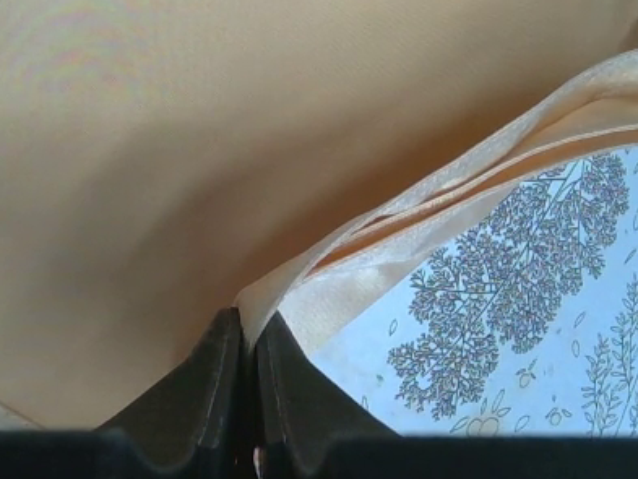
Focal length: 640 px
### Which has the larger distance to the camera, pixel (142, 59) or pixel (273, 348)?
Pixel (142, 59).

### Now find how far pixel (267, 62) is from pixel (534, 345). [inches]
6.1 inches.

### How far is pixel (267, 62) from where the picture was taken (inches)?
7.0 inches.

### Please report the distance between the lens and pixel (534, 345). [inches]
10.2 inches.

### Who's closer to the camera, pixel (484, 28) or pixel (127, 106)?
Pixel (127, 106).

### how far apart pixel (127, 106) and pixel (484, 28)
[inches]
4.7 inches.

### Range to pixel (364, 382) (inches)?
8.5 inches.

### Estimate the true distance between pixel (273, 348) and pixel (364, 382). [inches]
4.4 inches.

